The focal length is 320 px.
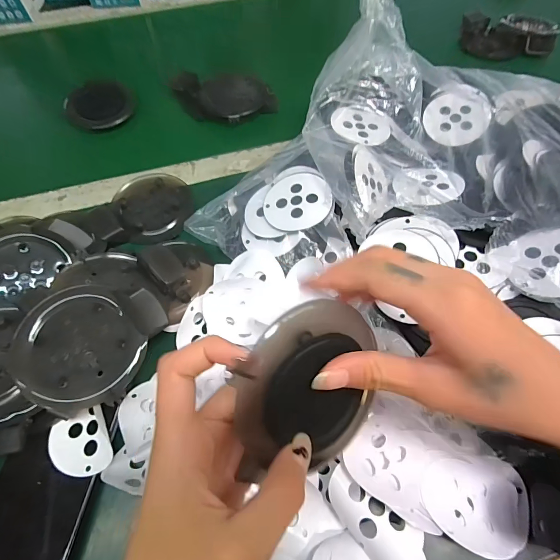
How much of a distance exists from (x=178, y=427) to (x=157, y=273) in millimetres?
181

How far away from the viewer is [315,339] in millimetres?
161

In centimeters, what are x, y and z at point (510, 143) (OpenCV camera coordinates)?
(20.7, -12.2, 29.1)

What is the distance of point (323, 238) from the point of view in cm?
27.3

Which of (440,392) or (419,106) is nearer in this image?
(440,392)

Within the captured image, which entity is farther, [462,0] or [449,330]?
[462,0]

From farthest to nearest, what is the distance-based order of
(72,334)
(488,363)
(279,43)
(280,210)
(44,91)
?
1. (279,43)
2. (44,91)
3. (280,210)
4. (72,334)
5. (488,363)

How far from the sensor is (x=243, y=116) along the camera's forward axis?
1.366 ft

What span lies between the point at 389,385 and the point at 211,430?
87 mm

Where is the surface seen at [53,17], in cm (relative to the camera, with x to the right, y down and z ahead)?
(-39.0, -45.2, 55.8)

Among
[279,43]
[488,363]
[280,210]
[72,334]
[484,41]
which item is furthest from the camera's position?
[279,43]

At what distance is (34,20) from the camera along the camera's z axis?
0.55 metres

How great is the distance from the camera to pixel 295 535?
0.21 m

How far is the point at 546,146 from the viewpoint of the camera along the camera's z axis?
287 mm

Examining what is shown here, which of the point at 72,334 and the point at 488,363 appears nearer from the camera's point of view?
the point at 488,363

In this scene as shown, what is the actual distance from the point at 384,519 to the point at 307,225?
21.3cm

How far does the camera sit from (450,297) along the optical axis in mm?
141

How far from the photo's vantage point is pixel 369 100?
319mm

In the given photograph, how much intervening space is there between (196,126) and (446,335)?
0.77 metres

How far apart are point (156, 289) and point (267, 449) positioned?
19.3 cm

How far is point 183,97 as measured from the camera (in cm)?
43.2

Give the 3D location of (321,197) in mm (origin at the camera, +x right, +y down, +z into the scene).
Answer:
(36, -72, 284)

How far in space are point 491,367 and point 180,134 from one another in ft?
2.58
